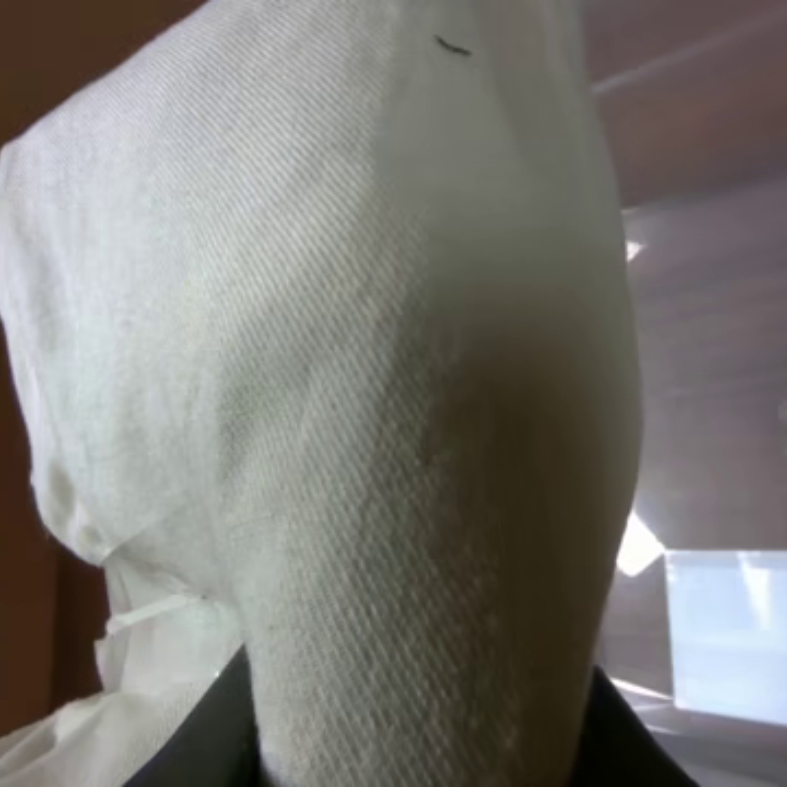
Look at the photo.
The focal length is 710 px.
Determine how far the end effector tips are from the white garment at column 309, row 276. 51 mm
